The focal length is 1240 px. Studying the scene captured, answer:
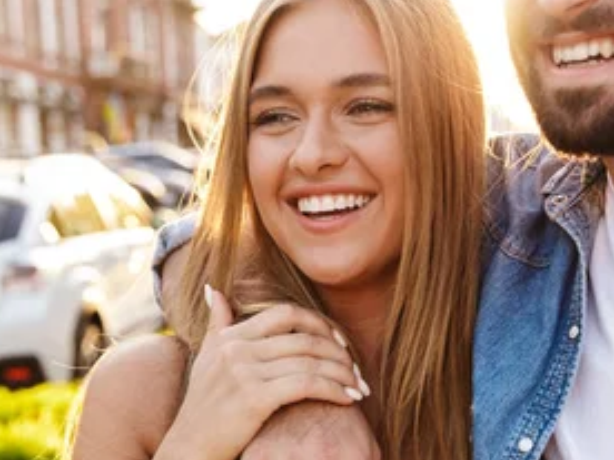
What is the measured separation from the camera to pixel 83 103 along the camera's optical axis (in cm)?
4133

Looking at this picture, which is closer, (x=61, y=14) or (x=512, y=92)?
(x=512, y=92)

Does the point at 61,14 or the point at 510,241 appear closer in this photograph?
the point at 510,241

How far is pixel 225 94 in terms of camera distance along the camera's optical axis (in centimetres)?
239

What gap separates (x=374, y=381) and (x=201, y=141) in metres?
0.91

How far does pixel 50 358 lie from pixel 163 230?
18.3ft

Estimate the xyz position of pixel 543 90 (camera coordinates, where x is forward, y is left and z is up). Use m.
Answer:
(2.04, -0.39, 0.23)

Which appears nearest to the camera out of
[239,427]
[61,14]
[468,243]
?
[239,427]

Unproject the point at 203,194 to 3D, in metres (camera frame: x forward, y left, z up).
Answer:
(2.55, 0.21, 0.07)

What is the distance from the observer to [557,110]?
79.4 inches

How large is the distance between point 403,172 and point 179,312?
0.52m

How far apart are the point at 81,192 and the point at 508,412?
26.0 feet

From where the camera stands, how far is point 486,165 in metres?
2.41

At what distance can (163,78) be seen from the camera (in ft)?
163

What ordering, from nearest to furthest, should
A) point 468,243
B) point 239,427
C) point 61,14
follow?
1. point 239,427
2. point 468,243
3. point 61,14

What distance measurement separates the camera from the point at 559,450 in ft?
6.59

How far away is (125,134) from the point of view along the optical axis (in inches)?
1756

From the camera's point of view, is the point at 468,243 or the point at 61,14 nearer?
the point at 468,243

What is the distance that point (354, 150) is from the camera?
86.8 inches

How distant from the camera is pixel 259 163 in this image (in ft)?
7.50

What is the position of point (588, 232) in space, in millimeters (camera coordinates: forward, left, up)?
(2144, -486, -4)

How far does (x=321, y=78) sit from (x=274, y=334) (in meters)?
0.47

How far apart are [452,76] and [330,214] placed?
0.34 m
